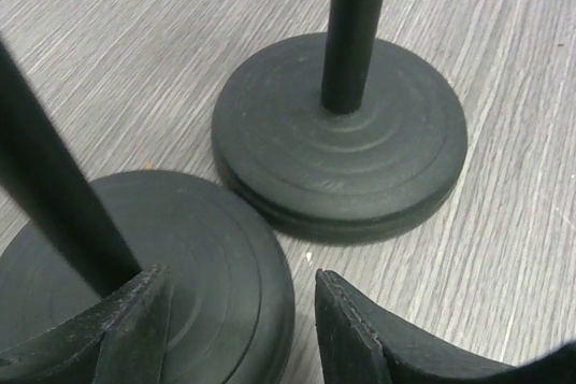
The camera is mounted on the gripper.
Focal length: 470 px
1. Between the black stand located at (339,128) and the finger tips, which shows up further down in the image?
the finger tips
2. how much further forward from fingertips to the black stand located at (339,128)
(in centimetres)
6.5 centimetres
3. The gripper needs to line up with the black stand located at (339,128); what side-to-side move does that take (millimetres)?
right 38 millimetres
